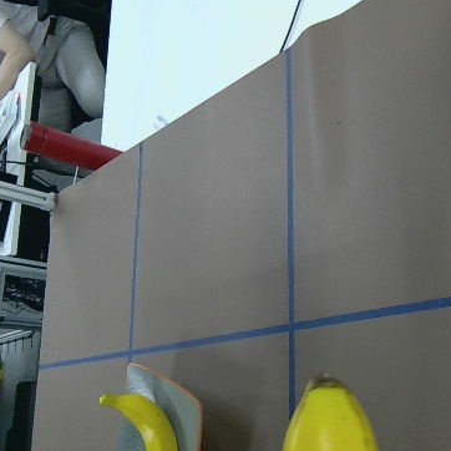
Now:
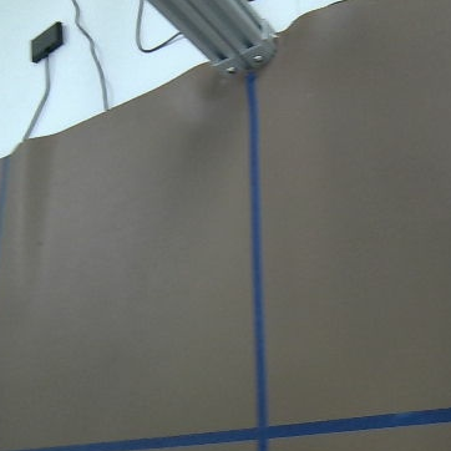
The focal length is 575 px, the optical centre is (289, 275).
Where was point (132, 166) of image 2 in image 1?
[439, 25]
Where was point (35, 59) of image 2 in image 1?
out of view
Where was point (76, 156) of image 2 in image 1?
[369, 30]
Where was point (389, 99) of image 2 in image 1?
out of view
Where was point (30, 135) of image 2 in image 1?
[289, 36]
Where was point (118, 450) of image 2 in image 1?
out of view
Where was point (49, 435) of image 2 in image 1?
[377, 297]
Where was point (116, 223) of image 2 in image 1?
[426, 86]
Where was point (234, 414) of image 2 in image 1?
out of view
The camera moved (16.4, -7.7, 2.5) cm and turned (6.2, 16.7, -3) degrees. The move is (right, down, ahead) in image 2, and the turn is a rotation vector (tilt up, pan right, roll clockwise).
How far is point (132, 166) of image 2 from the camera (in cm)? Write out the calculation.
In image 1: (439, 25)
Lens distortion: small
Corrected for the turn = (439, 25) rotated by (-6.2, -16.7, 3) degrees = (276, 106)
Parallax in x = 276 − 132 = 144 px
Pixels from centre = 276 − 289 = -13 px
Depth = (focal length × move right − pixels from centre × move ahead) / parallax = (575 × 16.4 − (-13) × 2.5) / 144 = (9430 − (-32.5)) / 144 = 9462.5 / 144 = 65.7 cm
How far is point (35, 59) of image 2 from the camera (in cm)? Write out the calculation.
In image 1: out of view, so can't triangulate
Depth by eye ≈ 101.1 cm
